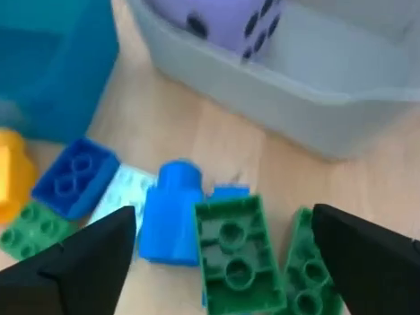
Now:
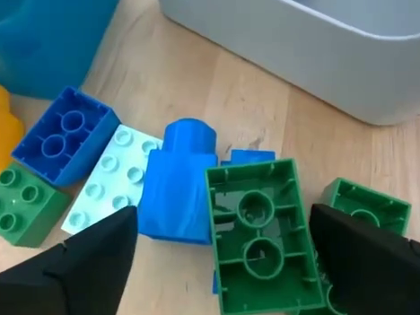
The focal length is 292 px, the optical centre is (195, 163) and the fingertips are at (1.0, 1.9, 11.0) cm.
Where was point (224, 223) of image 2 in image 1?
[209, 246]
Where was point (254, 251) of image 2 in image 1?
[232, 268]
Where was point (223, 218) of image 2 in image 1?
[207, 242]
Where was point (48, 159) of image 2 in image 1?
[61, 196]
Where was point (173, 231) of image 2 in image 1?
[168, 255]
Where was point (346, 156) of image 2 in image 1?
[309, 187]
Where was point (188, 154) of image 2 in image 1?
[179, 191]
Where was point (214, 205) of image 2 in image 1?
[201, 232]
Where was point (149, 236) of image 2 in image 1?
[147, 259]
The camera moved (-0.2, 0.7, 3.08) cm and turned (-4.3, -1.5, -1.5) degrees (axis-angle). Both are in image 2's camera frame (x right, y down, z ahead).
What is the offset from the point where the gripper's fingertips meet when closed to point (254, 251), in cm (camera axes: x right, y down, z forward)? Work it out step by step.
Match in image 1: (232, 268)
Lens distortion: small
With the camera's turn undone = (232, 268) rotated by (4.3, 1.5, 1.5) degrees = (236, 245)
Disparity in x = 236 - 254 = -18 px
Pixels from centre = 236 - 195 = 41 px
Depth = (focal length * move right - pixels from centre * move ahead) / disparity = (292 * (-0.2) - 41 * 3.08) / (-18) = (-58.4 - 126.28) / (-18) = -184.68 / (-18) = 10.3 cm
Right of the camera = (x - centre x) * depth / focal length = (254 - 195) * 10.3 / 292 = 2.1 cm
Down from the camera = (y - centre y) * depth / focal length = (251 - 163) * 10.3 / 292 = 3.1 cm
Offset = (right, down, depth) - fingertips = (2.1, 3.1, 10.3) - (1.0, 1.9, 11.0) = (1.1, 1.2, -0.7) cm
Would closing now pinch that exact spot? yes
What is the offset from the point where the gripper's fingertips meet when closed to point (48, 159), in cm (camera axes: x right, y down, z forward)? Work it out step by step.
Match in image 1: (61, 196)
Lens distortion: small
With the camera's turn undone = (61, 196) rotated by (4.3, 1.5, 1.5) degrees = (70, 170)
Disparity in x = 70 - 48 = 22 px
Pixels from centre = 70 - 195 = -125 px
Depth = (focal length * move right - pixels from centre * move ahead) / disparity = (292 * (-0.2) - (-125) * 3.08) / 22 = (-58.4 - (-385)) / 22 = 326.6 / 22 = 14.8 cm
Right of the camera = (x - centre x) * depth / focal length = (48 - 195) * 14.8 / 292 = -7.5 cm
Down from the camera = (y - centre y) * depth / focal length = (159 - 163) * 14.8 / 292 = -0.2 cm
Offset = (right, down, depth) - fingertips = (-7.5, -0.2, 14.8) - (1.0, 1.9, 11.0) = (-8.5, -2.1, 3.8) cm
Would closing now pinch that exact spot? no
